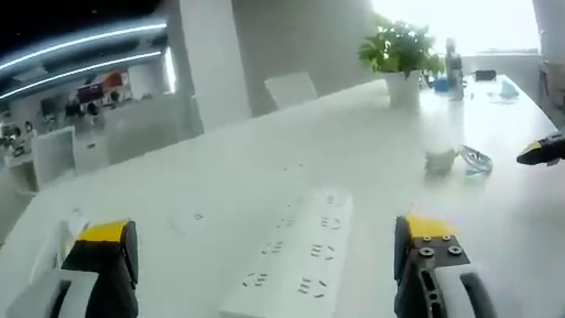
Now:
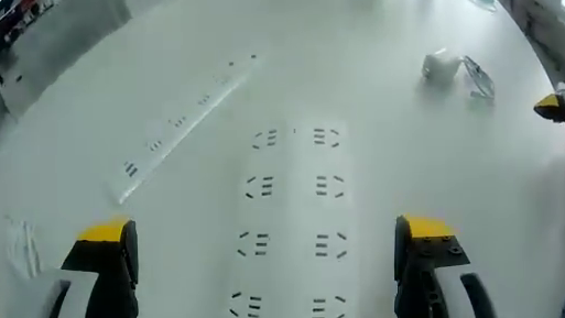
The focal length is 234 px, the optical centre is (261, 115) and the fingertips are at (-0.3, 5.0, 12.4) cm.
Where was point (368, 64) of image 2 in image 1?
[387, 167]
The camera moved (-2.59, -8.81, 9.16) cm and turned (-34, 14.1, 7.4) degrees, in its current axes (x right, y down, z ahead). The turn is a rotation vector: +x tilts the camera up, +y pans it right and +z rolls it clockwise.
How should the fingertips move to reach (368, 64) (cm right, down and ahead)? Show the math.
Same point in image 1: (387, 167)
Lens distortion: too large to triangulate
Depth by eye ≈ 28.8 cm
Right of the camera ≈ 14.5 cm
Down from the camera ≈ -6.9 cm
From the fingertips = (right, down, depth) - fingertips = (14.5, -6.9, 28.8) - (-0.3, 5.0, 12.4) = (14.8, -11.9, 16.4) cm
If I closed now, would that point be between the fingertips? no
